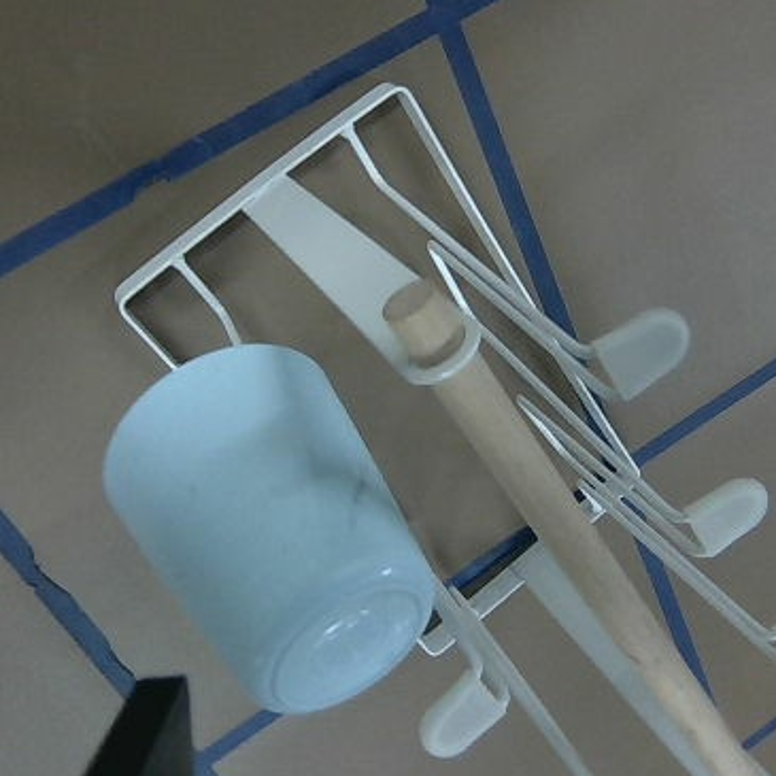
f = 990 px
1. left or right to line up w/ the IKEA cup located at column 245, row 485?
left
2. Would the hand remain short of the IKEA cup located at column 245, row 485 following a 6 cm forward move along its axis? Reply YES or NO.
YES
